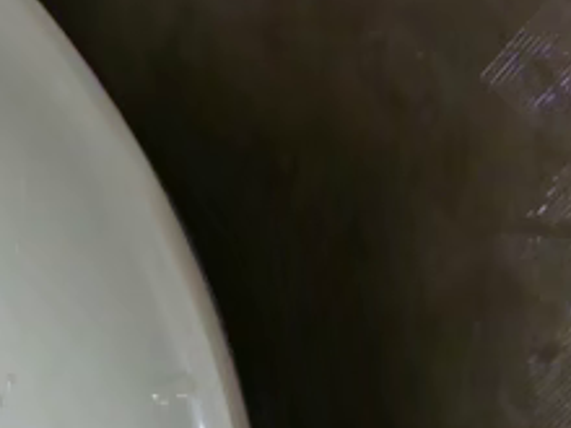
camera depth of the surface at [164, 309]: 10.4 cm
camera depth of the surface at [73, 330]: 10.8 cm
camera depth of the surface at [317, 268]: 10.1 cm
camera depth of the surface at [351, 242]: 10.0 cm
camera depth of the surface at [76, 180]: 10.6 cm
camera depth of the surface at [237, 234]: 10.4 cm
